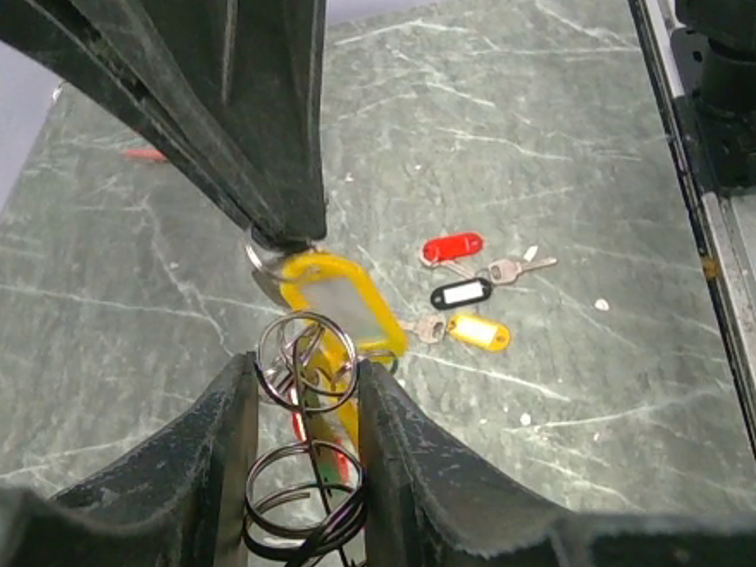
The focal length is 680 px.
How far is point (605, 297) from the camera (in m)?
0.501
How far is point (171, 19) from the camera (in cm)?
14.8
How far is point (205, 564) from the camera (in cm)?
7.7
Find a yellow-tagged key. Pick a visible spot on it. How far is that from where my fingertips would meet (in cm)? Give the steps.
Where the fingertips would meet: pixel (324, 377), depth ≈ 14.9 cm
Yellow-tagged key: pixel (479, 331), depth ≈ 51.3 cm
Forward = object depth − fingertip depth = 51.3 − 14.9 = 36.4 cm
Right of the fingertips ≈ 12.1 cm
Down from the fingertips ≈ 1.1 cm
Distance = √(forward² + right² + down²) = √(36.4² + 12.1² + 1.1²) = 38.4 cm
